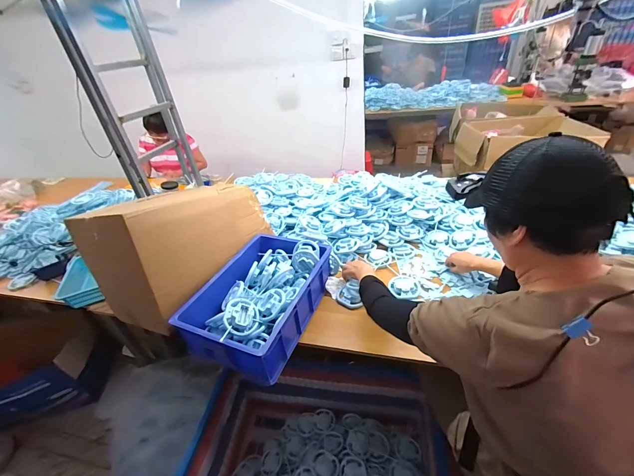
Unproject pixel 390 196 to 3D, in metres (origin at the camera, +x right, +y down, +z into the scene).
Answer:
(0.333, -0.190, 1.320)

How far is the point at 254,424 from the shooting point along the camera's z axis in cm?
137.9

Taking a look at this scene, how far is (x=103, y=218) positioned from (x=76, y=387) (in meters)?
1.41

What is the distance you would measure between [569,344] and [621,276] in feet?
0.46

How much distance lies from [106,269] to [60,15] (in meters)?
0.91

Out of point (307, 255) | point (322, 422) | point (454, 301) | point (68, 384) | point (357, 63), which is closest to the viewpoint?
point (454, 301)

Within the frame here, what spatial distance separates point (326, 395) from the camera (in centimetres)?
136.7

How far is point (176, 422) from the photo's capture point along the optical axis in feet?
4.79

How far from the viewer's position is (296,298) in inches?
32.52

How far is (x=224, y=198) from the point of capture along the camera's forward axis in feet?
3.49

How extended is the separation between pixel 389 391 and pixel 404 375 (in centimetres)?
10.3

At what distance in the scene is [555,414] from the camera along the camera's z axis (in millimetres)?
466

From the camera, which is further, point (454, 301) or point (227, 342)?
point (227, 342)

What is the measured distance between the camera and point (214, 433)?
1.14 metres

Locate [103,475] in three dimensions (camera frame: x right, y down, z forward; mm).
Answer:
(-1034, 1150, 1406)

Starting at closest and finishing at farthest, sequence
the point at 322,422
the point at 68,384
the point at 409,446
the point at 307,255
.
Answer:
1. the point at 307,255
2. the point at 409,446
3. the point at 322,422
4. the point at 68,384

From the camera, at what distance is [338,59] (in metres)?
2.50

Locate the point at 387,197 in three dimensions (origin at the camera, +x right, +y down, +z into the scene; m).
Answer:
(0.318, -0.185, 1.317)

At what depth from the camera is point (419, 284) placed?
3.378ft

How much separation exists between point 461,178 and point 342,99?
230.0 centimetres

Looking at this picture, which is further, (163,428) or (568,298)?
(163,428)

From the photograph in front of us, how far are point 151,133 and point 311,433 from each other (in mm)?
2390

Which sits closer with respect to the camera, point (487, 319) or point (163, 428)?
point (487, 319)
